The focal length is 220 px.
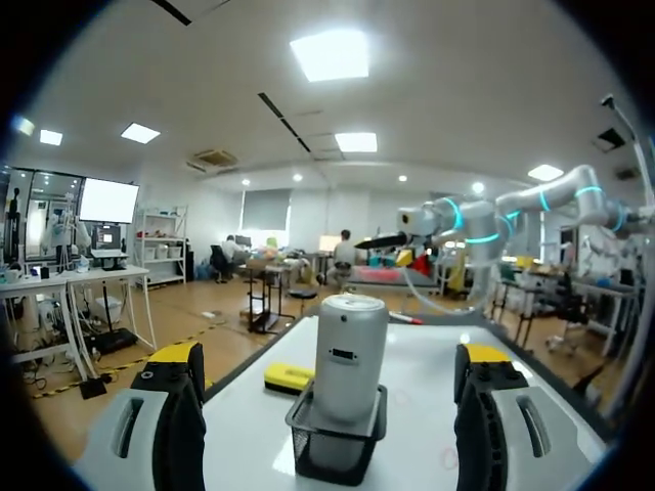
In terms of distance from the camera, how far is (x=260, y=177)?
4.486 metres

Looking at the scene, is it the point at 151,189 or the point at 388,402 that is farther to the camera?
the point at 151,189

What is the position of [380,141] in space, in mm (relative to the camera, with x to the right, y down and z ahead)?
(737, -1728, 2996)

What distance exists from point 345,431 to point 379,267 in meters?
1.815

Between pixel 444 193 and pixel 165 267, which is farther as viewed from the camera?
pixel 444 193

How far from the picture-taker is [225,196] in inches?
203.44

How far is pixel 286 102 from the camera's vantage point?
206.2 centimetres

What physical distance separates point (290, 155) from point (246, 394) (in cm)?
405.5

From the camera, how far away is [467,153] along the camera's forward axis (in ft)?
9.187

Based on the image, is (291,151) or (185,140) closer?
(185,140)

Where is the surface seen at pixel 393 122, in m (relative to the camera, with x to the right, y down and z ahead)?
(0.799, -1.719, 2.398)

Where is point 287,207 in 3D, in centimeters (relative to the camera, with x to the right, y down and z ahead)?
(-109.8, -110.3, 506.5)

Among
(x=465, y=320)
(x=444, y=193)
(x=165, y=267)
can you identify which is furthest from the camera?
(x=444, y=193)

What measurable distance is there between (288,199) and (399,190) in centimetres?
269.3

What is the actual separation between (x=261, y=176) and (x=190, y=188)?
1811mm

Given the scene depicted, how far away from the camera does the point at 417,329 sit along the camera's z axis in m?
0.586

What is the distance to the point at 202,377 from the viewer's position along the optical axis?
0.247 feet

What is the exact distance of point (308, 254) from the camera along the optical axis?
16.005ft

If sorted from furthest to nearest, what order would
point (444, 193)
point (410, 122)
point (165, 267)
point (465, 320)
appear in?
point (444, 193) > point (165, 267) > point (410, 122) > point (465, 320)

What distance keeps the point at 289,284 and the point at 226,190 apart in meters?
3.395

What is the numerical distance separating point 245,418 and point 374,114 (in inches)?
114.45

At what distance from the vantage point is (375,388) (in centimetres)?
13.7

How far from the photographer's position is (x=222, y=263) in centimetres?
471.7
